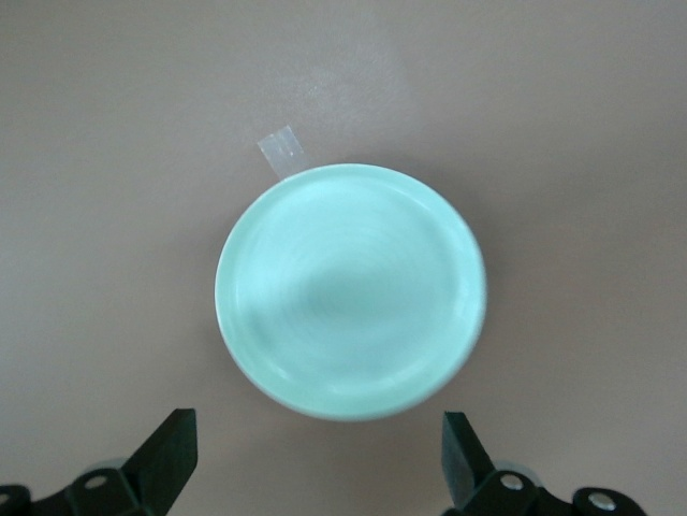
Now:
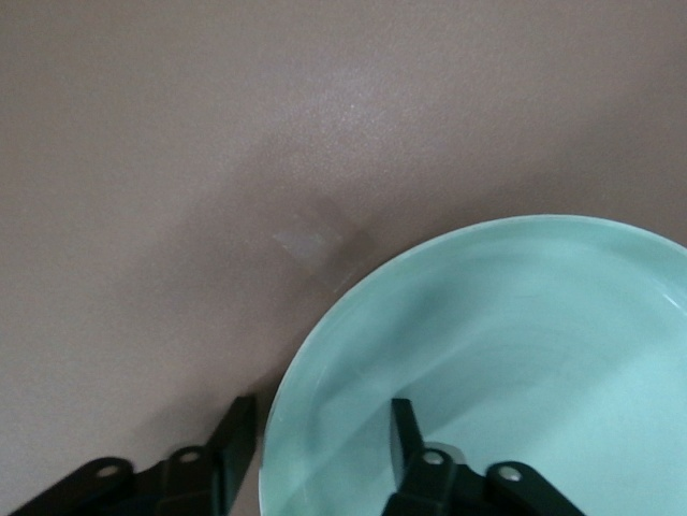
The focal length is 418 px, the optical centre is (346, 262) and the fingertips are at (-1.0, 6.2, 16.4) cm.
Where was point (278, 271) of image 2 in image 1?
[255, 161]
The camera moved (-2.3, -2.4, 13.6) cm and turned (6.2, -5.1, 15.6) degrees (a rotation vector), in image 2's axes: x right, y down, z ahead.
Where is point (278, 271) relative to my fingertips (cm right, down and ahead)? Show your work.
Same point in image 1: (255, 161)
Lens distortion: small
Corrected for the turn = (255, 161) rotated by (-6.2, 5.1, -15.6) degrees = (277, 231)
Parallax in y = 231 - 271 = -40 px
Pixels from centre = 231 - 262 = -31 px
Depth = (focal length · move down - pixels from centre · move ahead) / parallax = (418 · (-2.4) - (-31) · 13.6) / (-40) = (-1003.2 - (-421.6)) / (-40) = -581.6 / (-40) = 14.5 cm
Right of the camera = (x - centre x) · depth / focal length = (278 - 346) · 14.5 / 418 = -2.4 cm
Down from the camera = (y - centre y) · depth / focal length = (271 - 262) · 14.5 / 418 = 0.3 cm
Offset = (right, down, depth) - fingertips = (-2.4, 0.3, 14.5) - (-1.0, 6.2, 16.4) = (-1.4, -5.9, -1.9) cm
Between the fingers? no
